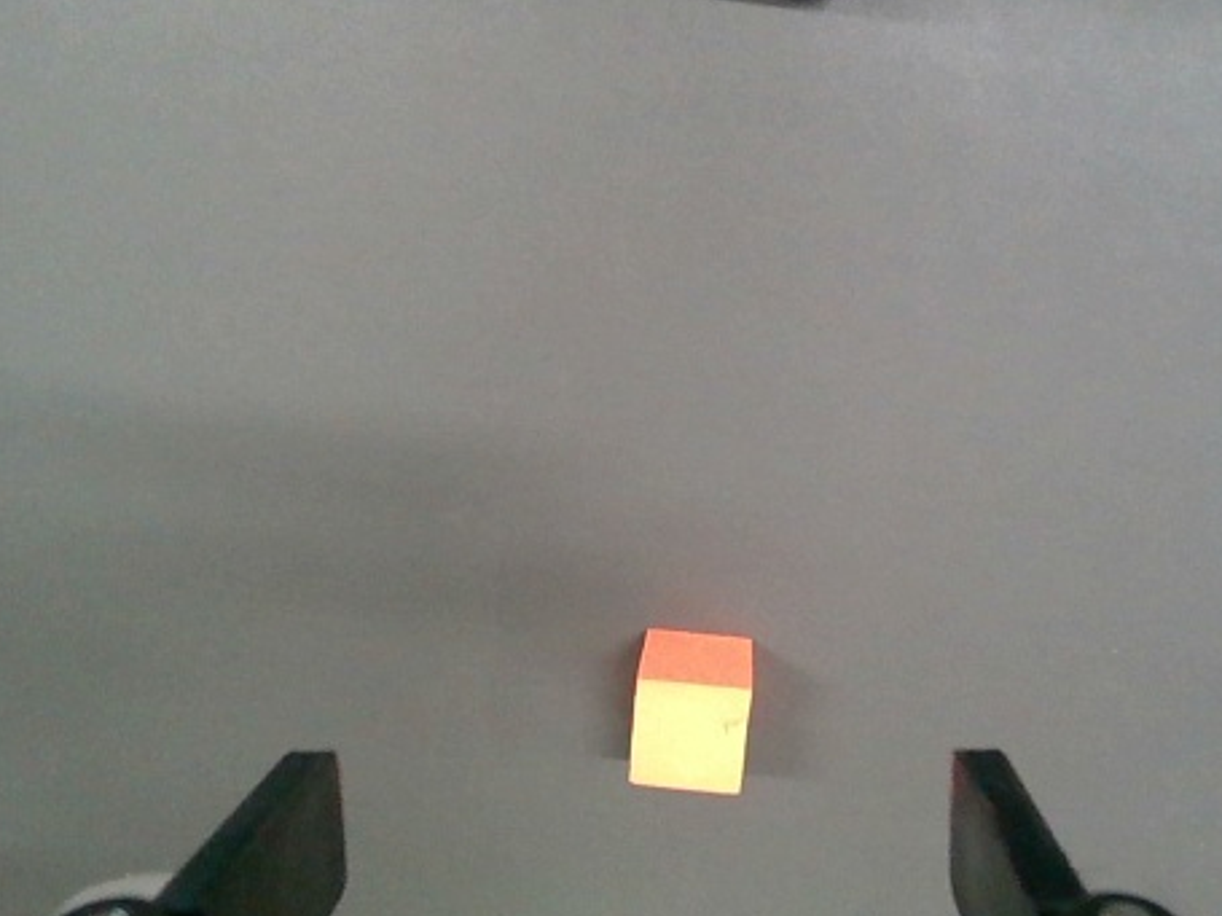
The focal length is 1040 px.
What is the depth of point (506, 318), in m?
0.554
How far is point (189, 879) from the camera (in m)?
0.118
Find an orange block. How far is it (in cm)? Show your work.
Pixel: (696, 672)
Endpoints: (684, 787), (700, 632)
Apparent span = sqrt((700 - 684)**2 + (787 - 632)**2) = 156 px
Physical span ~ 8.2 cm
Distance from the camera = focal length * physical span / apparent span = 1040 * 8.2 / 156 = 54.7 cm
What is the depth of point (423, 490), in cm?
57.7
